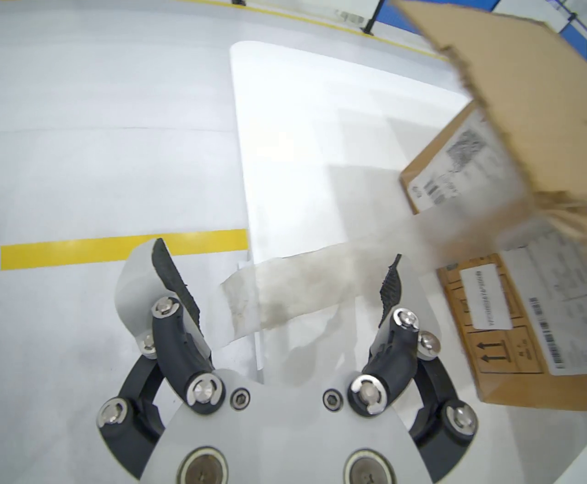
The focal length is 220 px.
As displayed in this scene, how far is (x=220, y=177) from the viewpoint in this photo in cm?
103.7

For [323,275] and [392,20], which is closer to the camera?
[323,275]

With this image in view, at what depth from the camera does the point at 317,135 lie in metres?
0.25

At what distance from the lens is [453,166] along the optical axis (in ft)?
0.63

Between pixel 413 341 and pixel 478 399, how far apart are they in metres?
0.18

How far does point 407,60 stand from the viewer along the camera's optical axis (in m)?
2.25

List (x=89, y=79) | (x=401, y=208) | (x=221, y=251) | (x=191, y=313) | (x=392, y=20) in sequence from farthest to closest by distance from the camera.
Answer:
(x=392, y=20) > (x=89, y=79) > (x=221, y=251) > (x=401, y=208) > (x=191, y=313)

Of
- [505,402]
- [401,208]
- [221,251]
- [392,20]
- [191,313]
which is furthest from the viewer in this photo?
[392,20]

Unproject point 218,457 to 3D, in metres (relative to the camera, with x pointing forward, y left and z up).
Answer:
(0.045, 0.014, -0.046)

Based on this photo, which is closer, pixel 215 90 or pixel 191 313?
pixel 191 313

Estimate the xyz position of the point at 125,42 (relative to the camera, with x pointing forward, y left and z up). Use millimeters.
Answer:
(1301, 1036, 1336)

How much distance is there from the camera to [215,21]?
166.7 centimetres

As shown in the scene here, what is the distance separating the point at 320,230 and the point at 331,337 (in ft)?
0.29

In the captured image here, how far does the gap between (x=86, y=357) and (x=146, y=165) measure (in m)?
0.79

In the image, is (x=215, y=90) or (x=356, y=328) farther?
(x=215, y=90)

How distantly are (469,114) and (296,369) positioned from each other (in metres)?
0.25

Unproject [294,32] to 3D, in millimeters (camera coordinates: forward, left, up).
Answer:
(1868, -87, 1935)

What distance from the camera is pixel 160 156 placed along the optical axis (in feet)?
3.29

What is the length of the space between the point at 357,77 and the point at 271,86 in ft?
0.57

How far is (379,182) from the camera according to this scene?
24.8 cm

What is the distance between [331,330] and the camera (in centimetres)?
16.4

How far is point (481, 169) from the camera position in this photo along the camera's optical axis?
168 mm

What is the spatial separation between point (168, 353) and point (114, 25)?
2353 millimetres
